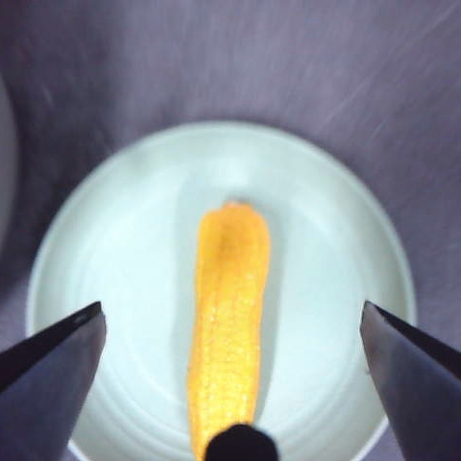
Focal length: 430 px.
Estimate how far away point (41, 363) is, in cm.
8.3
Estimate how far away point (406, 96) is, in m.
0.265
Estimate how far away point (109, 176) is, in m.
0.236
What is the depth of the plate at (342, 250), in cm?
22.3
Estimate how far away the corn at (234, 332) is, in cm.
21.8
